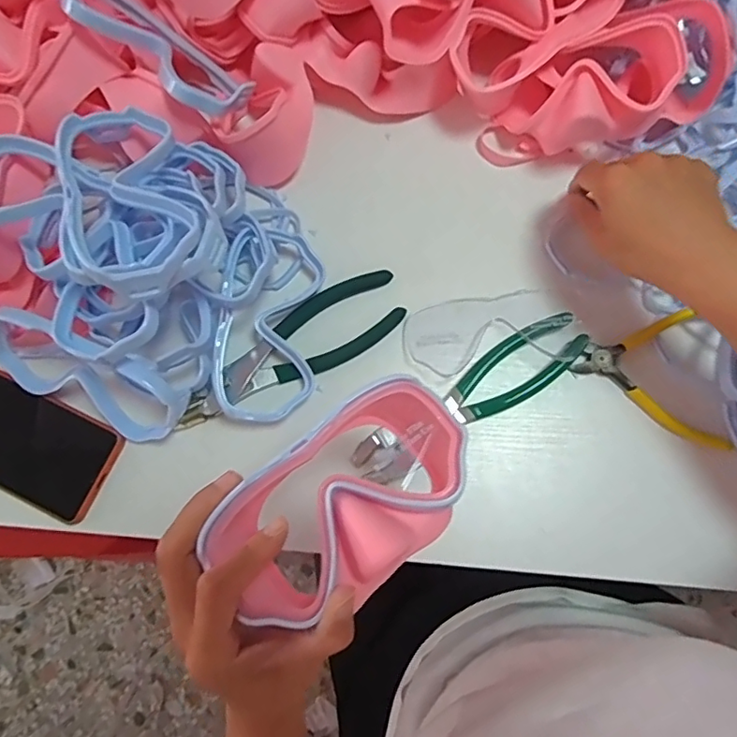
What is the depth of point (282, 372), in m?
0.41
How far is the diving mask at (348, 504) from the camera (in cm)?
29.2
